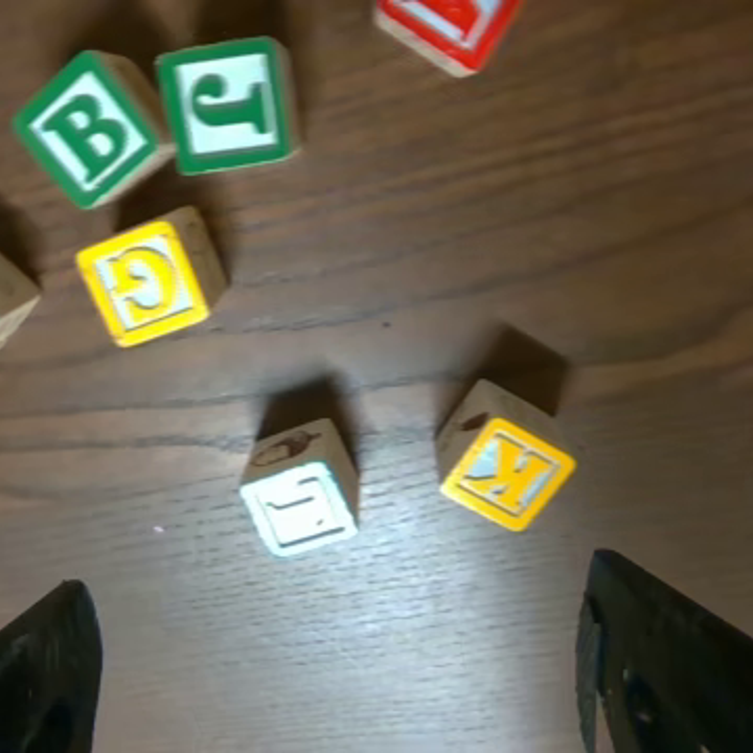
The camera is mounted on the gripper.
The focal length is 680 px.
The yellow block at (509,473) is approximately 1.2 inches in width.
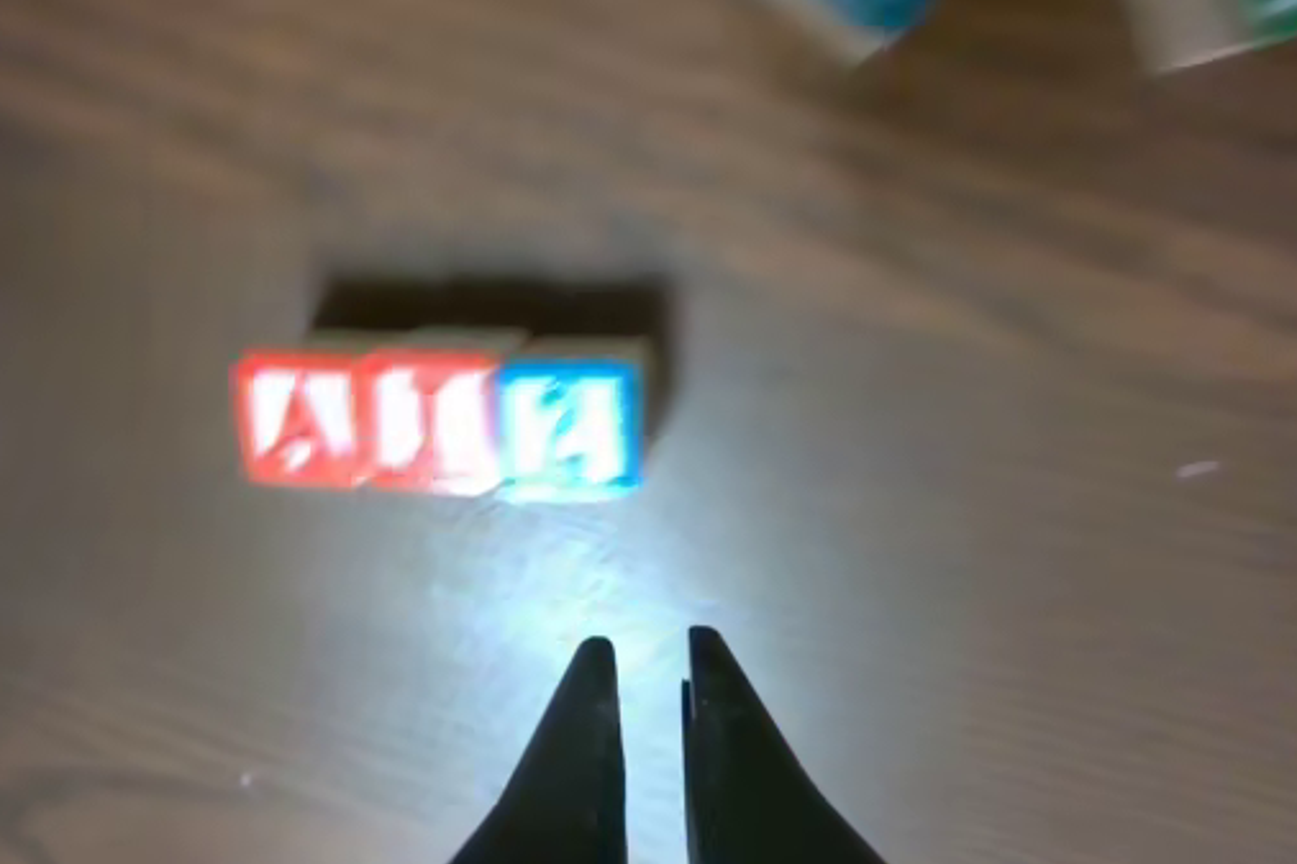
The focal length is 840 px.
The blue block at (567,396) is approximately 1.2 inches in width.
